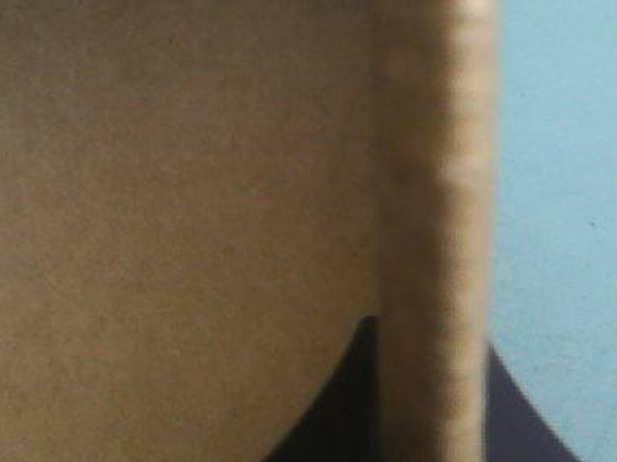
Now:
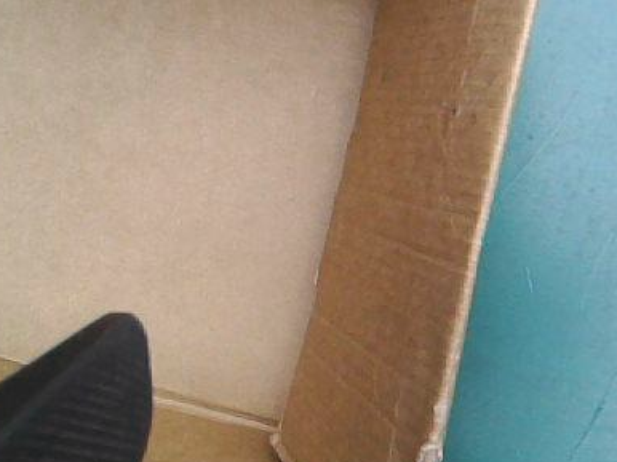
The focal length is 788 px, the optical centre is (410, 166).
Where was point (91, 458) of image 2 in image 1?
on the gripper
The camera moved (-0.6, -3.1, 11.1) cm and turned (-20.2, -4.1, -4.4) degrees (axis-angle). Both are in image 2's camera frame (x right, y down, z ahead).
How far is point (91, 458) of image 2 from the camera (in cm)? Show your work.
Match in image 1: it moves with the camera, so can't triangulate
Estimated depth ≈ 10.2 cm
